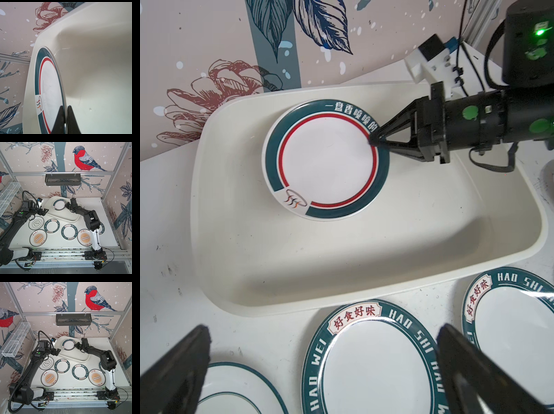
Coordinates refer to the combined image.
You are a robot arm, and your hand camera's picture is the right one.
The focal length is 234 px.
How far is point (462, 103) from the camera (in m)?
0.265
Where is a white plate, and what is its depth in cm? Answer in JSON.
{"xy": [325, 159], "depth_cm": 35.5}
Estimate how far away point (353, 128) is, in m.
0.365
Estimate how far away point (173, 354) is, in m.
0.076
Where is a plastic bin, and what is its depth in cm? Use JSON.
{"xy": [350, 258], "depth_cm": 36.1}
